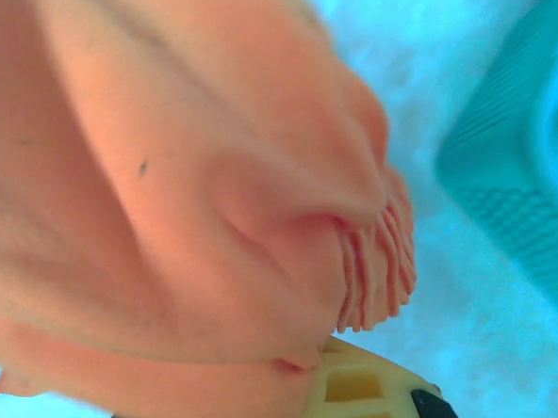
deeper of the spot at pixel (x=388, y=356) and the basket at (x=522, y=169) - The spot at pixel (x=388, y=356)
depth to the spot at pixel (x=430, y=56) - 0.291m
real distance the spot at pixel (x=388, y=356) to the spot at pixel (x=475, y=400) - 0.096m
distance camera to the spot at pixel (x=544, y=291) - 0.314m
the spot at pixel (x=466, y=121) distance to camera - 0.280m
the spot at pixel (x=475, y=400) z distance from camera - 0.288m
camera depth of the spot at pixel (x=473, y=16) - 0.315m
